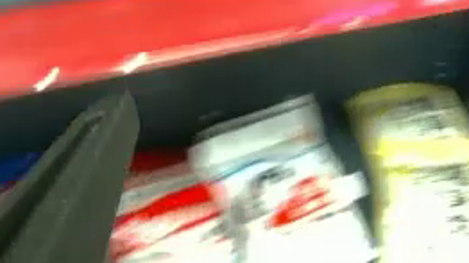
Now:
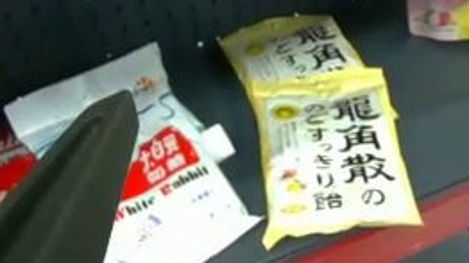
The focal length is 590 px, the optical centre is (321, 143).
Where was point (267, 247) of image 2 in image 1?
out of view
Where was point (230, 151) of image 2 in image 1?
[362, 196]
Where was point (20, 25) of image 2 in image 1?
[209, 78]
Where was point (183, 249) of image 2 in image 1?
out of view
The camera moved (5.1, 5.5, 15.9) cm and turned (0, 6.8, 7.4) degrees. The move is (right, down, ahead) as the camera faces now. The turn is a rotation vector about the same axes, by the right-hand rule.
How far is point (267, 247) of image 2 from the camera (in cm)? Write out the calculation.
Match in image 1: out of view, so can't triangulate
Depth ≈ 48.5 cm
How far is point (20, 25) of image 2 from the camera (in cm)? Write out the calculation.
Match in image 1: (209, 78)
Lens distortion: small
Corrected for the turn = (209, 78) rotated by (0, -6.8, -7.4) degrees = (127, 96)
Parallax in x = 127 - 20 = 107 px
Pixels from centre = 127 - 321 = -194 px
Depth = (focal length × move right - pixels from centre × move ahead) / parallax = (590 × 5.1 - (-194) × 15.9) / 107 = (3009 - (-3084.6)) / 107 = 6093.6 / 107 = 56.9 cm
